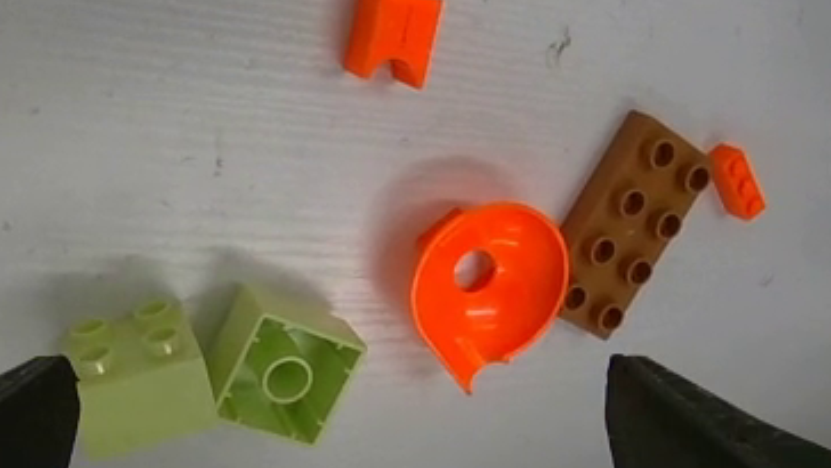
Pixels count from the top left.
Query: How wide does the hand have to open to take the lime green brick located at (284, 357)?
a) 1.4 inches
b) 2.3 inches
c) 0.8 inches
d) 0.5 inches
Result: a
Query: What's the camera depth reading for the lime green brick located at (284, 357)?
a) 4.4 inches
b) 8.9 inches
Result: b
